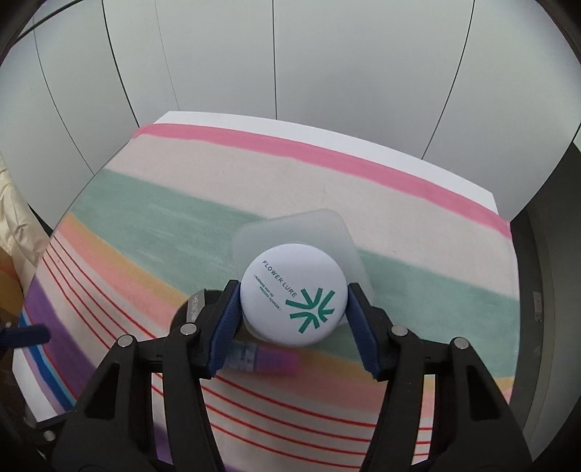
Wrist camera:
[request] Compute the depth of the spot at pixel 256,141 in camera coordinates. Answer in a sentence.
[reply] It's 24.2 centimetres away.
[request] distance camera the spot at pixel 306,130
Answer in a sentence.
[reply] Its depth is about 25.5 centimetres.
[request] camera to the spot at pixel 418,267 distance pls
Tell me briefly.
[reply] 15.8 centimetres.
[request] Is the spot at pixel 378,300 located more distant from the camera compared to the spot at pixel 161,115?
[reply] no
[request] Looking at this photo, what's the depth of the spot at pixel 446,75? Tell me briefly.
[reply] Roughly 32.3 centimetres.
[request] Does the spot at pixel 372,82 lie beyond 20 centimetres of the camera?
[reply] yes
[request] distance the spot at pixel 306,130 and the spot at pixel 372,82
Tell me briefly.
[reply] Estimated: 34.4 centimetres.
